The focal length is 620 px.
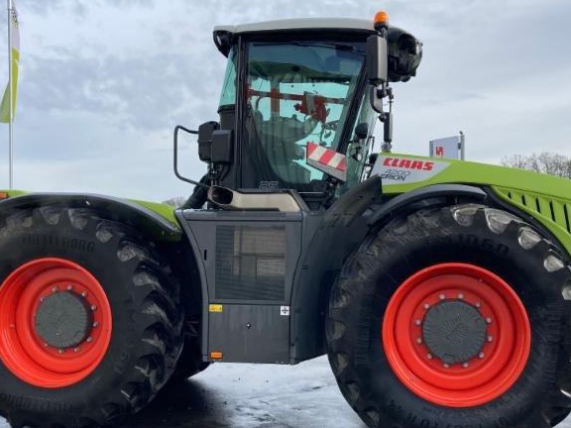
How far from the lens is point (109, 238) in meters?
4.18

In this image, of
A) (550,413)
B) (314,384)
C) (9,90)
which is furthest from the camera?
(9,90)

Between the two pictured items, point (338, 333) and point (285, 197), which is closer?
point (338, 333)

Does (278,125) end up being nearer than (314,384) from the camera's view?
Yes

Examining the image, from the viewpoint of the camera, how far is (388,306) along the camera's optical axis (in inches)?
151

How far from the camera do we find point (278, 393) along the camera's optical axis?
5.43 meters

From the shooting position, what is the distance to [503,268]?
3681mm

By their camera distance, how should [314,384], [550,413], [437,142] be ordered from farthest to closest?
[437,142] → [314,384] → [550,413]

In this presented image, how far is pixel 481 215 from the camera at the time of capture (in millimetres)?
3693

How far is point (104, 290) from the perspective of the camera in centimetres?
418

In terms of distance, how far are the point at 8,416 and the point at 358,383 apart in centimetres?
238

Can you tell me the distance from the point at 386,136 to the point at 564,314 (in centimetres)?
210

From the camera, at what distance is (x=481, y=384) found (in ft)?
12.4

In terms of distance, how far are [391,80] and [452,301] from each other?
1.83 metres

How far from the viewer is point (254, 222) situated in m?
4.31

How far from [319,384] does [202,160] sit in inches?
95.3

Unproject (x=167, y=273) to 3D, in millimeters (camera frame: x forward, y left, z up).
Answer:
(4297, 812, -413)

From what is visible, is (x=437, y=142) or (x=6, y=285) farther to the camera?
(x=437, y=142)

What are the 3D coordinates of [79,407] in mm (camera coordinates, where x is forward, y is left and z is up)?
(4090, 1351, -1274)

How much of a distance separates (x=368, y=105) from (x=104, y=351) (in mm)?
2561

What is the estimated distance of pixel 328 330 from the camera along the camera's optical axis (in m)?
3.82

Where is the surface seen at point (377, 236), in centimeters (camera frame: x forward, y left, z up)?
(388, -57, -14)

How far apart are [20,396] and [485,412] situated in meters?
3.02
